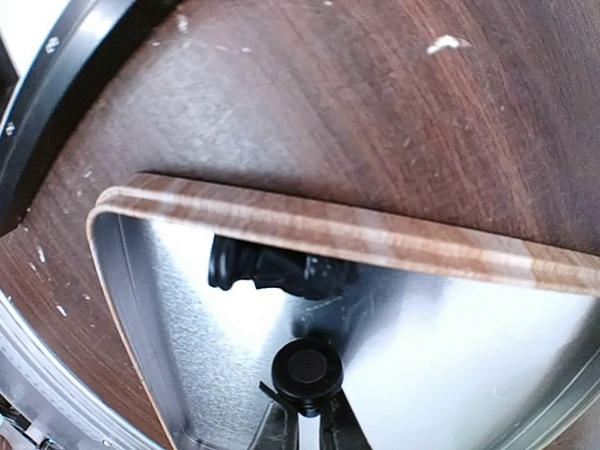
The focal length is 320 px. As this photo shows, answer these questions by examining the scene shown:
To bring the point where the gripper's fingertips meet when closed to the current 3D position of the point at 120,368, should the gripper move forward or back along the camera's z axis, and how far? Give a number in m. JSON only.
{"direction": "forward", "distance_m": 0.038}

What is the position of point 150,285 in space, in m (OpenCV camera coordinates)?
(-0.049, 0.020, 0.091)

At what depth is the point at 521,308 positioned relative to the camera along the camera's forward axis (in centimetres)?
7.3

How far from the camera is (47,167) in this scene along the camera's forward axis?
0.080m

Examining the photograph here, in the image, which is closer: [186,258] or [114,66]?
[114,66]

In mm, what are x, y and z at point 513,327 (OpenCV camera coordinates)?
(61, 31, 76)

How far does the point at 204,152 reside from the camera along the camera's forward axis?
0.071 meters

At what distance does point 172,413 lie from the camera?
0.402 ft

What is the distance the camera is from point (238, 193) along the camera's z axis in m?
0.070

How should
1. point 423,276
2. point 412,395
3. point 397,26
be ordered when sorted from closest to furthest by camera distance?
1. point 397,26
2. point 423,276
3. point 412,395

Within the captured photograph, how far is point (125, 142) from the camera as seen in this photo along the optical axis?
74 millimetres

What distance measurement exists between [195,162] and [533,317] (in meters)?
0.102

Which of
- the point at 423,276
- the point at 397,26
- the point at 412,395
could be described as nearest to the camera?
the point at 397,26

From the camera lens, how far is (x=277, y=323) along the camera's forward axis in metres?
0.089

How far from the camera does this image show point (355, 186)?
69 millimetres

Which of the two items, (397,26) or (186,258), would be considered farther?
(186,258)

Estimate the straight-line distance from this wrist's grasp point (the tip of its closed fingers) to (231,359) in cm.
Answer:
3.0

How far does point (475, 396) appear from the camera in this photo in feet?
0.300

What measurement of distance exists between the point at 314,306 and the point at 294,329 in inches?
0.46

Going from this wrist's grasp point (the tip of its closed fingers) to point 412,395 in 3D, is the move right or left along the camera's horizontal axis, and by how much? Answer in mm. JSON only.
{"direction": "right", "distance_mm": 36}

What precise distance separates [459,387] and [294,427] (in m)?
0.060

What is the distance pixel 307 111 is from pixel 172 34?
0.037m

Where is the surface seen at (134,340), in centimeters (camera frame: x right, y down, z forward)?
(-5.9, 4.1, 9.4)

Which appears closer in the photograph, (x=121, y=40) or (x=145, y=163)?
(x=121, y=40)

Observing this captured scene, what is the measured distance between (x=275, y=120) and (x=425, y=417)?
11.6 centimetres

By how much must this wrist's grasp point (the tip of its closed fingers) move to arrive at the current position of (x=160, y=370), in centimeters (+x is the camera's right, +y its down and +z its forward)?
(-6.0, 0.5, 1.8)

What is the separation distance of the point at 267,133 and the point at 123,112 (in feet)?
0.132
